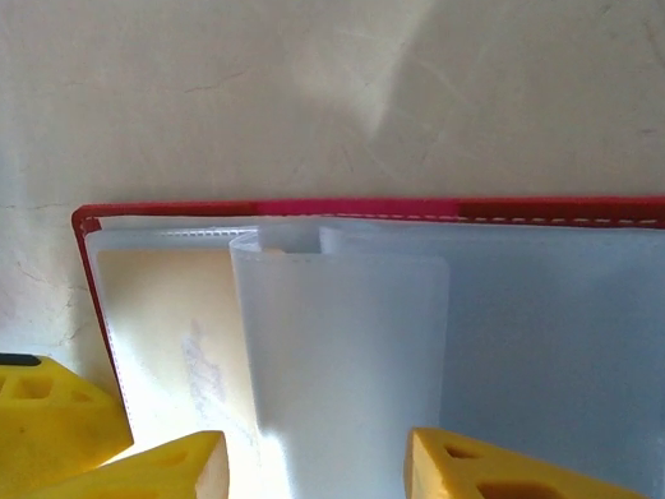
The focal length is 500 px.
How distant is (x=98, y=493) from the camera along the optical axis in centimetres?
6.8

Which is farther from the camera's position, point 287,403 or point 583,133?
point 287,403

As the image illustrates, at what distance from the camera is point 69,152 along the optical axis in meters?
0.134

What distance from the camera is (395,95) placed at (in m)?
0.092

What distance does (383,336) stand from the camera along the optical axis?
0.300 feet

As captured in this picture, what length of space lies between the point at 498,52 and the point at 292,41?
1.51 inches

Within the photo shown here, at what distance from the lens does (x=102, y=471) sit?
72mm

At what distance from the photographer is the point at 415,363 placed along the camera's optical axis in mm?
92

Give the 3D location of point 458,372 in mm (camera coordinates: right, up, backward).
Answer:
(23, -22, -91)

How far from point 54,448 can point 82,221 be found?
0.067 meters

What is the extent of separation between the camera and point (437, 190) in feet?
0.306

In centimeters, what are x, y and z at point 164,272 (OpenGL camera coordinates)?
(-3.9, -0.5, -11.4)

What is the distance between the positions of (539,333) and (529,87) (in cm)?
4.0

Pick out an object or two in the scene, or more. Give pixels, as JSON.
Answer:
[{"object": "loose clear sleeve", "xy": [345, 369]}]

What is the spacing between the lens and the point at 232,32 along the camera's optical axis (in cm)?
10.3

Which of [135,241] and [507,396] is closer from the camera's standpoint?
[507,396]
